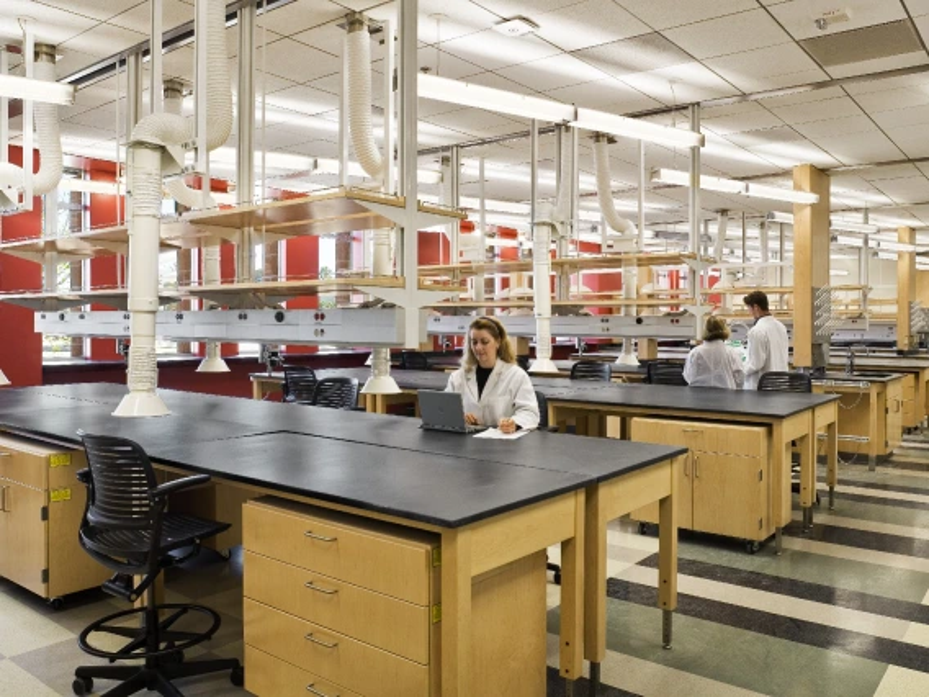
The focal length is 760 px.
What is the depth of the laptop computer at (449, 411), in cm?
366.2
